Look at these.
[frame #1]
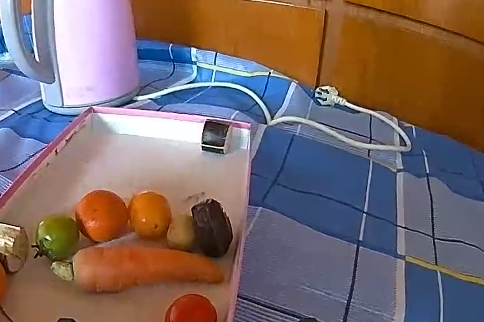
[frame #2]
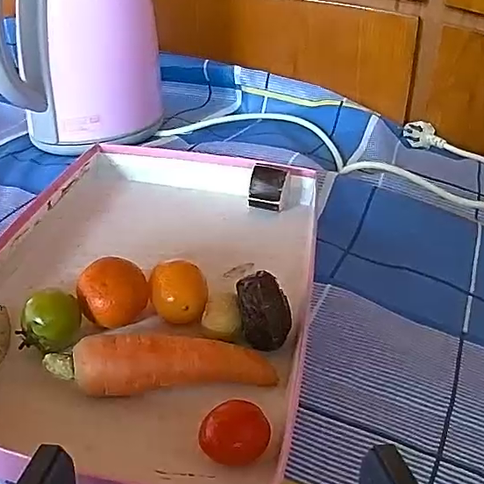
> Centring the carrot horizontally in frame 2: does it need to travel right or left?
right
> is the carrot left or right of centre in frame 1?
left
